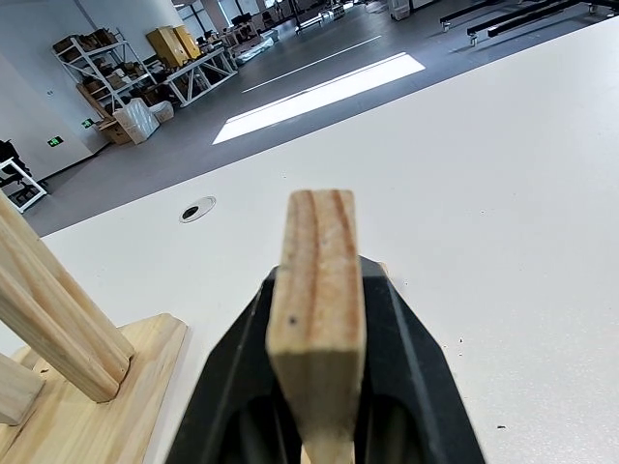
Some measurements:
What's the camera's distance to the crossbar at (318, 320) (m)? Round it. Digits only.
0.06
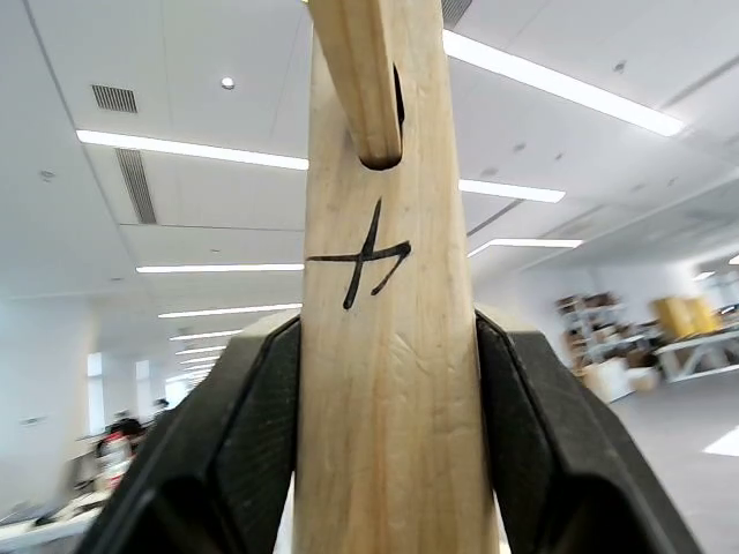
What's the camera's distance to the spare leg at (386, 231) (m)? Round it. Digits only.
0.09
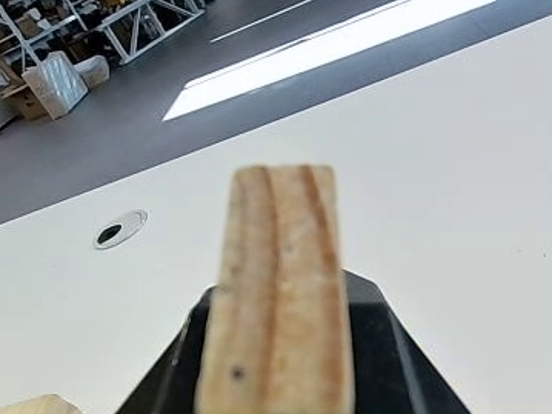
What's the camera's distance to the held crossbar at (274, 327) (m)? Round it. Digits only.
0.06
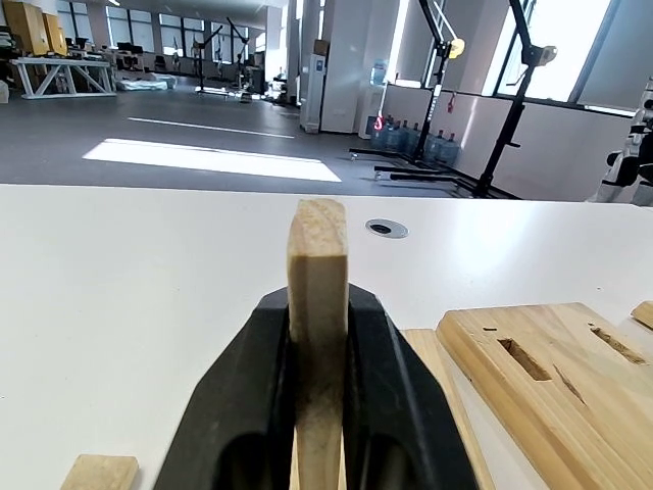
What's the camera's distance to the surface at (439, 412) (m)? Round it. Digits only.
0.06
